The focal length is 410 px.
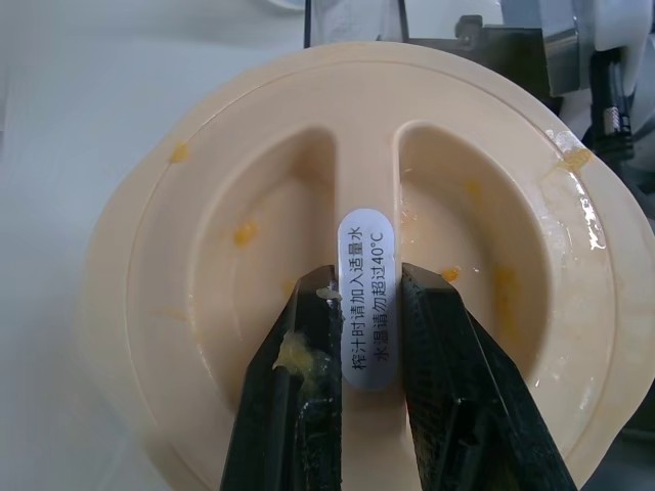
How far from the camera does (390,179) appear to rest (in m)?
0.099

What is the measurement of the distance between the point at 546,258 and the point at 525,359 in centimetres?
2.5

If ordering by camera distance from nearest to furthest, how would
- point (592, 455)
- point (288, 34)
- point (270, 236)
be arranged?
point (592, 455) → point (270, 236) → point (288, 34)

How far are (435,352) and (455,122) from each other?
0.219 feet

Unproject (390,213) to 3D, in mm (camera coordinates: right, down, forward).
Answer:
(16, -8, 95)

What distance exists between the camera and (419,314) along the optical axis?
7.6 centimetres

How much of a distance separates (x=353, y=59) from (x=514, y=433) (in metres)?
0.100

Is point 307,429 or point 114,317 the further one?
point 114,317

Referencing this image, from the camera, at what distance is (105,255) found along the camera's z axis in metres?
0.097

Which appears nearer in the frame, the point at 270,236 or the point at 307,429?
the point at 307,429

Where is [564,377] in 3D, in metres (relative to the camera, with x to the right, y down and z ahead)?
(0.054, 0.029, 0.090)

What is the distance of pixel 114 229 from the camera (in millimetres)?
99

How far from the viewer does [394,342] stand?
8.7 centimetres

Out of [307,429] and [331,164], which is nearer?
[307,429]

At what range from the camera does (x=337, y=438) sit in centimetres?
6.3

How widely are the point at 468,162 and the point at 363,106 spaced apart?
0.104ft

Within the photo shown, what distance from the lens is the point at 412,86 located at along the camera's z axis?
0.359 ft

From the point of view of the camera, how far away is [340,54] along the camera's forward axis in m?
0.114

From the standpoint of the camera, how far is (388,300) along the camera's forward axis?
0.292ft

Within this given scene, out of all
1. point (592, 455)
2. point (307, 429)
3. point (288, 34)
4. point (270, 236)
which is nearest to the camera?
point (307, 429)

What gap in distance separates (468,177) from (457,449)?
7.2cm

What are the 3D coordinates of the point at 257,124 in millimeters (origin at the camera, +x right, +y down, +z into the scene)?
(-18, -34, 109)

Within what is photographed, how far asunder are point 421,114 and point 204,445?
0.097 metres
